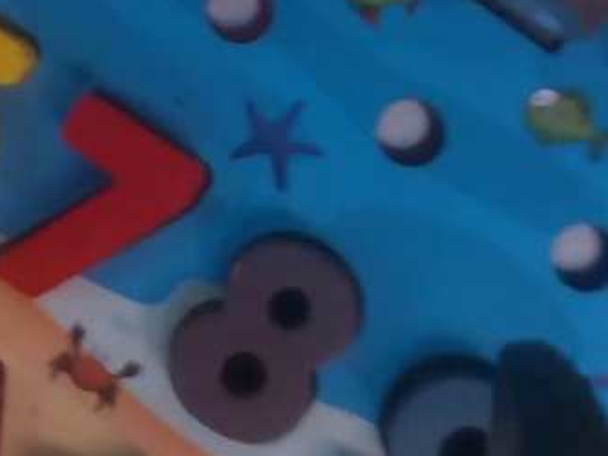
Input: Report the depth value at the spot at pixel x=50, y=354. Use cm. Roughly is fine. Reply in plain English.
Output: The distance between the lens and the spot at pixel x=50, y=354 is 21 cm.
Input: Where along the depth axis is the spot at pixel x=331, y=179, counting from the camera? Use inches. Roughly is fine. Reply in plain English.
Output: Seen from the camera, the spot at pixel x=331, y=179 lies at a depth of 8 in.
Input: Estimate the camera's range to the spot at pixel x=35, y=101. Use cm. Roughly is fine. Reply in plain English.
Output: The spot at pixel x=35, y=101 has a depth from the camera of 20 cm.
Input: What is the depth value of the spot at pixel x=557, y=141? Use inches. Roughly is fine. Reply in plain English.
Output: From the viewpoint of this photo, the spot at pixel x=557, y=141 is 8 in away.
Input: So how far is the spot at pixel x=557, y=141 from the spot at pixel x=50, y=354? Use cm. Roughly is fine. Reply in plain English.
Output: The spot at pixel x=557, y=141 and the spot at pixel x=50, y=354 are 10 cm apart.
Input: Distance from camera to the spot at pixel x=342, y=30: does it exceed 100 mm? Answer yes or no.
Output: yes
